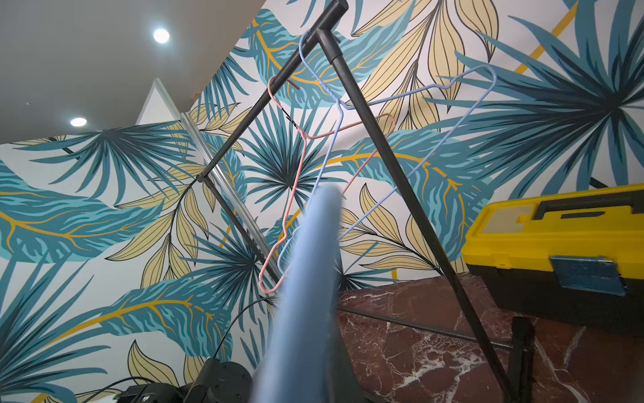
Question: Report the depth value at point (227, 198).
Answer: 101.6 cm

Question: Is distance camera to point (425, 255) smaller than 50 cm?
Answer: no

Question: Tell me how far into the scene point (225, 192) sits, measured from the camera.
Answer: 101.5 cm

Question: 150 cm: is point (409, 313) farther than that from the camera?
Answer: no

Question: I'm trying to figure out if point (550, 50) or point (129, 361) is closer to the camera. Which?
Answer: point (550, 50)

